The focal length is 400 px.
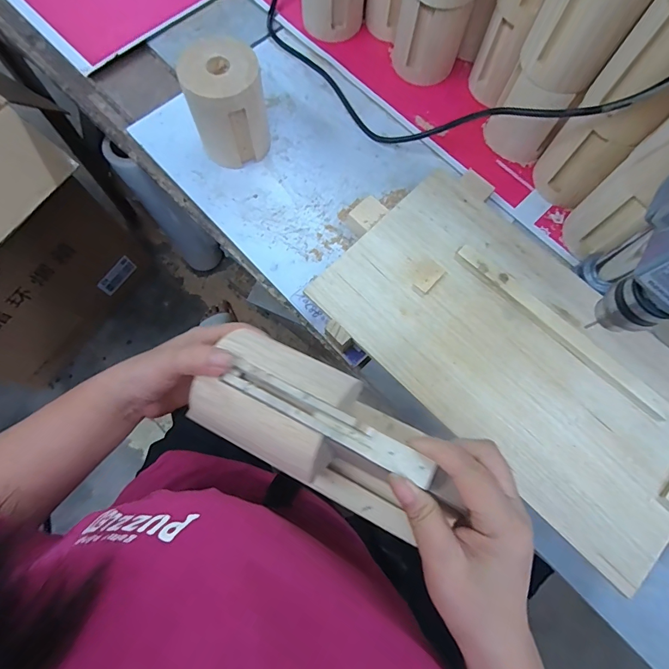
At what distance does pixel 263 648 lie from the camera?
176 millimetres

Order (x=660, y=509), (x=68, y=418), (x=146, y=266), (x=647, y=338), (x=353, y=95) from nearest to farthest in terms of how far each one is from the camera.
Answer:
(x=68, y=418), (x=660, y=509), (x=647, y=338), (x=353, y=95), (x=146, y=266)

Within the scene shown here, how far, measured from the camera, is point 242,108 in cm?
40.4

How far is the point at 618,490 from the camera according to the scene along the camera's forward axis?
0.35m

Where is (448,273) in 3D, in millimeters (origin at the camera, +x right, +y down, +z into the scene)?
(116, -62, 407)

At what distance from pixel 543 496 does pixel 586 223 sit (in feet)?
0.93

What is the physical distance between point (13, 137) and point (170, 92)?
367mm

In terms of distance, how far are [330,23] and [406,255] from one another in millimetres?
344

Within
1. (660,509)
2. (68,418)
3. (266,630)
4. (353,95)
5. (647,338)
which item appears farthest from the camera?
(353,95)

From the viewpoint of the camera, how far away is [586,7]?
332 mm

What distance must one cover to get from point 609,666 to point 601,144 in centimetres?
114.3

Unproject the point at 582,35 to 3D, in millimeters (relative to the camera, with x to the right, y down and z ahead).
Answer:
(216, -261, 349)

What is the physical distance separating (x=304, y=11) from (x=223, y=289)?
757 mm

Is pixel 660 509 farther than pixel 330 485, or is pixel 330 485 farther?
pixel 660 509

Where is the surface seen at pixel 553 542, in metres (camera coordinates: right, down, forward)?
(0.200, 0.190, 0.366)

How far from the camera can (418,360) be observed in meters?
0.38

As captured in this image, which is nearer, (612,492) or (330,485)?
(330,485)

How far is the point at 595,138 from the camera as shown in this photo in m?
0.39

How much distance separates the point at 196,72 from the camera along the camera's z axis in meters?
0.39

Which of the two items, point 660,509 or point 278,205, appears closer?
point 660,509

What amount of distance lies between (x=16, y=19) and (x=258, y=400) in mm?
690

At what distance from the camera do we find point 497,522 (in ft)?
0.69

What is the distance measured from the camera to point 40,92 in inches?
30.16
